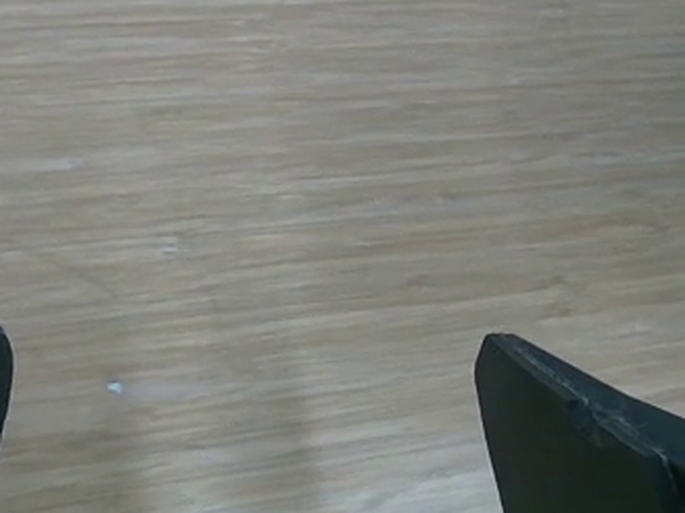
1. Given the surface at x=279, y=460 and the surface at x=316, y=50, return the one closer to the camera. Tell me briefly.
The surface at x=279, y=460 is closer.
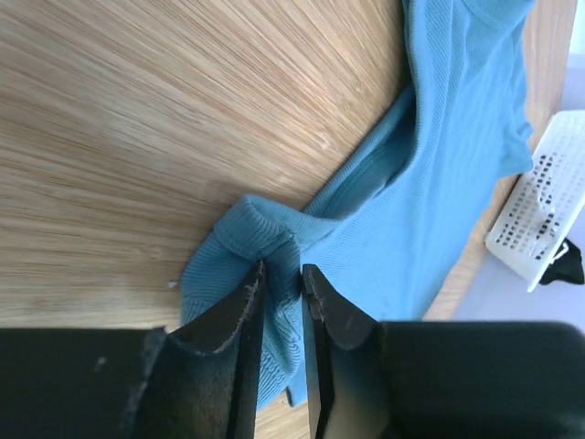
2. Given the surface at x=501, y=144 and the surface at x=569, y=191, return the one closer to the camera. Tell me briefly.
The surface at x=501, y=144 is closer.
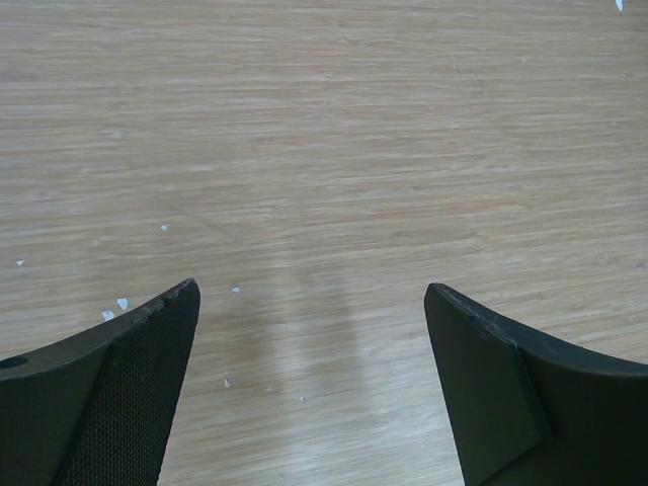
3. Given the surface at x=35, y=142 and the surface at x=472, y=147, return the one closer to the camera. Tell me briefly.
The surface at x=35, y=142 is closer.
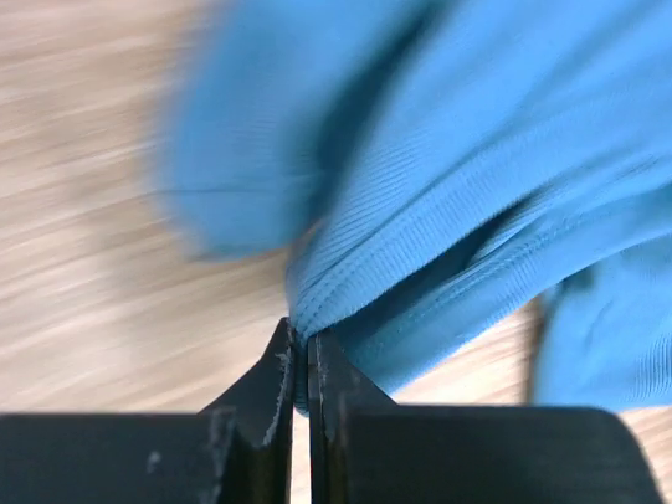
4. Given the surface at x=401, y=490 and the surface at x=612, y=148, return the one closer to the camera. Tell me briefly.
The surface at x=401, y=490 is closer.
